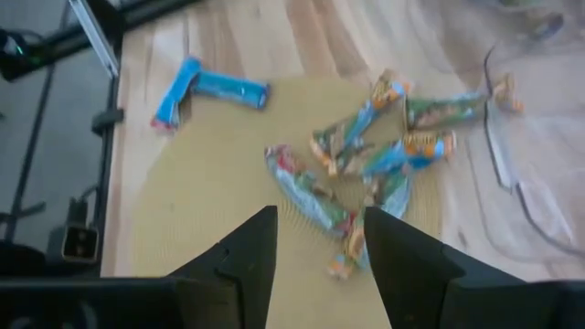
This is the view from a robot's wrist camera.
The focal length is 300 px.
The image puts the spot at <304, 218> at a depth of 33.0 centimeters.
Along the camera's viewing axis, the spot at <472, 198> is 29.4 centimeters out.
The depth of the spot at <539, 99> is 31.5 centimeters.
